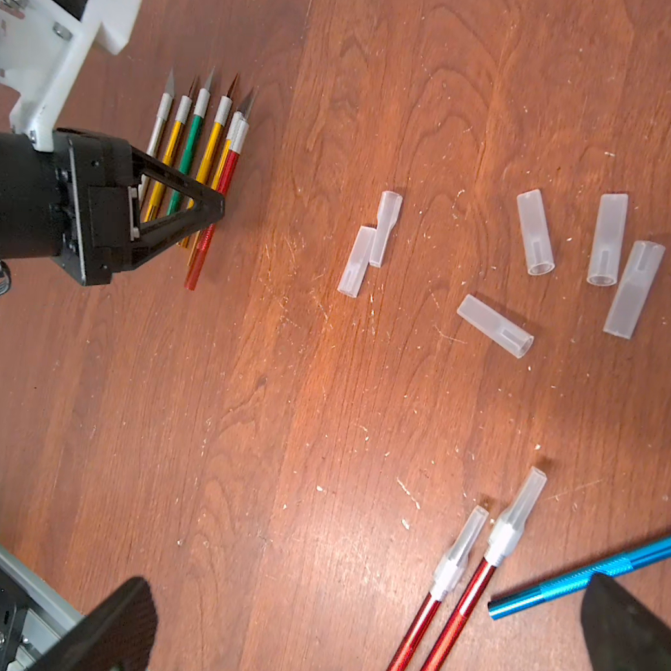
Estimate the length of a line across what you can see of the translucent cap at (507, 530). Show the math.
Physical size ≈ 4.8 cm
Edges: (490, 563), (540, 470)
Size in the image = sqrt((540 - 490)^2 + (563 - 470)^2) = 106 px
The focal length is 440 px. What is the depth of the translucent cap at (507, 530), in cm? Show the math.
Distance from the camera = focal length * physical size / size in the image = 440 * 4.8 / 106 = 19.9 cm
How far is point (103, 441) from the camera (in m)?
0.356
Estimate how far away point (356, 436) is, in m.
0.257
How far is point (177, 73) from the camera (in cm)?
36.7
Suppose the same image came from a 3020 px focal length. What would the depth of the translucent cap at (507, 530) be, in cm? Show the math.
Distance from the camera = focal length * physical size / size in the image = 3020 * 4.8 / 106 = 136.8 cm
